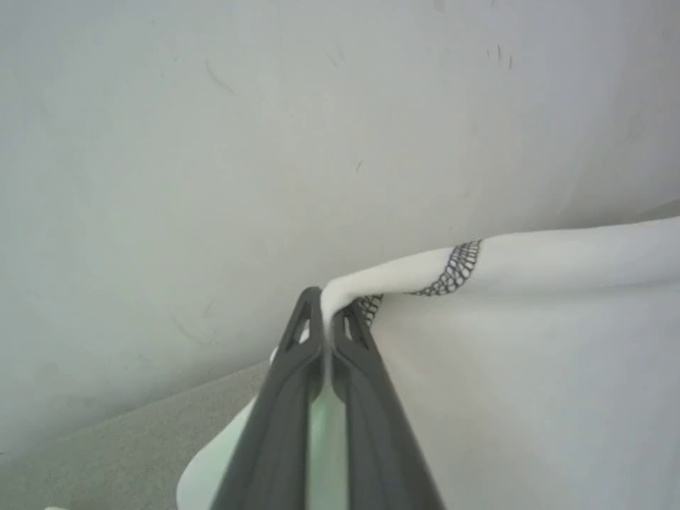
| camera range to the pale wall @ (171, 141) | 29 cm |
| the point at (30, 159) depth estimate | 27 cm |
| depth of the point at (426, 95) | 35 cm |
| the point at (88, 78) camera depth | 25 cm |
| dist the point at (251, 151) to the pale wall @ (171, 141) | 7 cm |
| spatial distance the point at (426, 95) to the point at (206, 409) | 36 cm |
